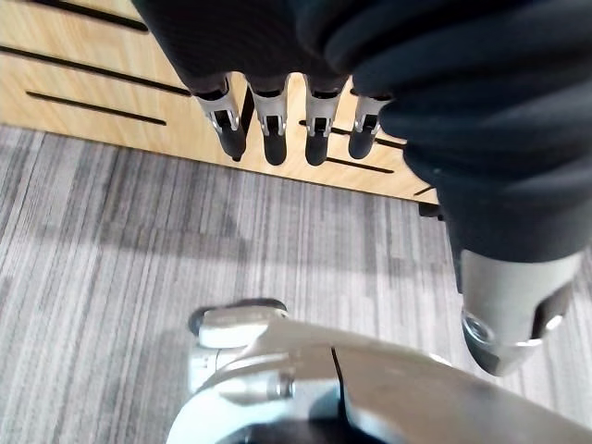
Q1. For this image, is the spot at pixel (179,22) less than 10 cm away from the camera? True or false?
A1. true

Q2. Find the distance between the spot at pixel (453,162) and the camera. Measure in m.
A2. The spot at pixel (453,162) sits about 0.075 m away.

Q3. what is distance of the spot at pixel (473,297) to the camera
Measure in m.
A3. It's 0.103 m away.

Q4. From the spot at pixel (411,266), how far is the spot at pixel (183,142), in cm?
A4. That's roughly 61.3 cm.

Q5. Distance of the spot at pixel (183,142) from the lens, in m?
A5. Close to 0.519 m.

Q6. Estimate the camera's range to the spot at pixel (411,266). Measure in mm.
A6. That's 744 mm.

